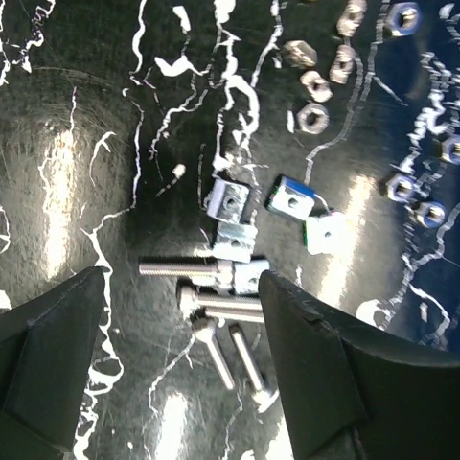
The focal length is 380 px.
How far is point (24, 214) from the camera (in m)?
0.187
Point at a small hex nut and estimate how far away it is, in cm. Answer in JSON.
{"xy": [401, 186], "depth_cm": 19.4}
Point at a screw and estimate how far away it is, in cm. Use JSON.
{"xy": [263, 392], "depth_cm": 21.9}
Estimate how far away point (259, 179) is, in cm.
18.9
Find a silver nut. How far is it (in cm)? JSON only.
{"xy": [313, 119], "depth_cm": 18.1}
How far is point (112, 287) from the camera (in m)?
0.202
